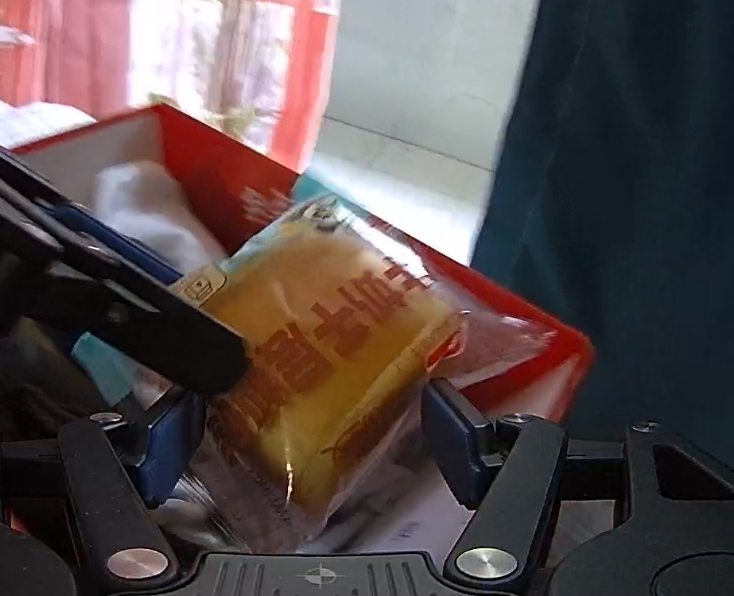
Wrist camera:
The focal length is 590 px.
the depth at the spot at pixel (655, 306) (centimetres)?
33 centimetres

Tell me the distance between the spot at pixel (541, 551) and the spot at pixel (435, 396). (Unit: centimetres)
6 centimetres

Compare the depth of the spot at pixel (519, 272) and the spot at pixel (62, 466); which is closer to the camera?
The spot at pixel (62, 466)

From the camera's point of view, is the spot at pixel (460, 5) more than 240 centimetres away?
No

How far into the scene is the spot at pixel (541, 551), counting from the camera (centimetres)?
7 centimetres

